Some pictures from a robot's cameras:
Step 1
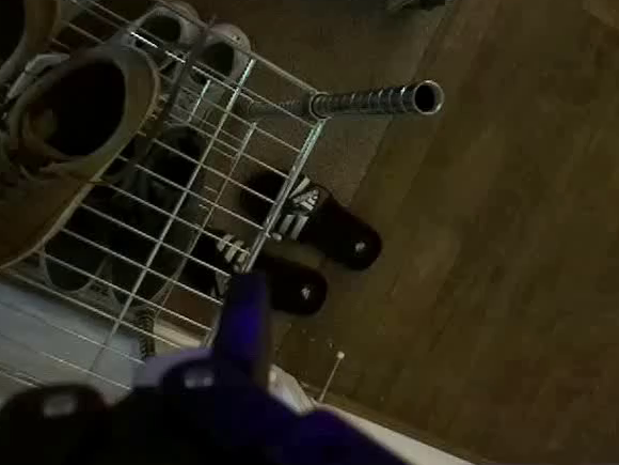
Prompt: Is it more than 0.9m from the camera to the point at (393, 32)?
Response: Yep.

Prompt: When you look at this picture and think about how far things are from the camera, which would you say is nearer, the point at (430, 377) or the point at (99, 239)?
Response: The point at (99, 239).

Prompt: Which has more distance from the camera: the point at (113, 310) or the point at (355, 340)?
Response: The point at (355, 340).

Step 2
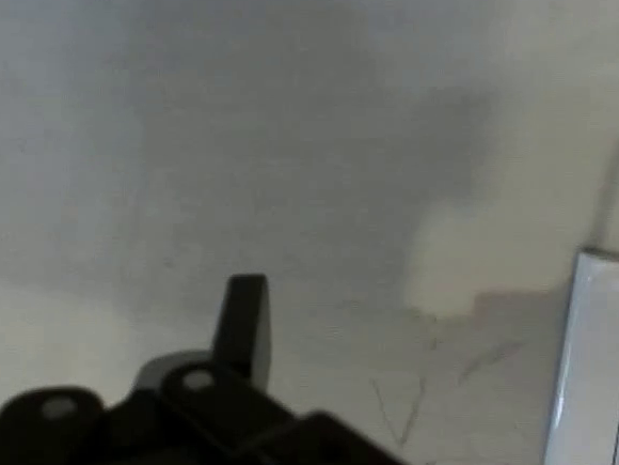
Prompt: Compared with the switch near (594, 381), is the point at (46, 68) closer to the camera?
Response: Nope.

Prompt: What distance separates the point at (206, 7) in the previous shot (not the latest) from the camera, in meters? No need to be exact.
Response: 1.4m.

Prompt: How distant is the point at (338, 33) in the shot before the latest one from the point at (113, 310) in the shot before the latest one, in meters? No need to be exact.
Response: 0.7m.

